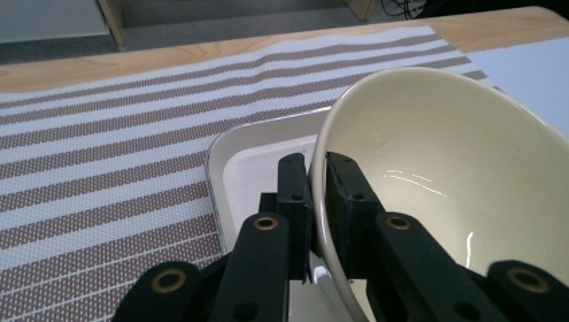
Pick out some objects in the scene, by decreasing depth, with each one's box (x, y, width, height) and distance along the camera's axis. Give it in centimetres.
white paper sheet: [468, 38, 101, 100]; 28.5 cm
white tray: [207, 107, 142, 215]; 19.1 cm
striped placemat: [0, 27, 487, 294]; 17.5 cm

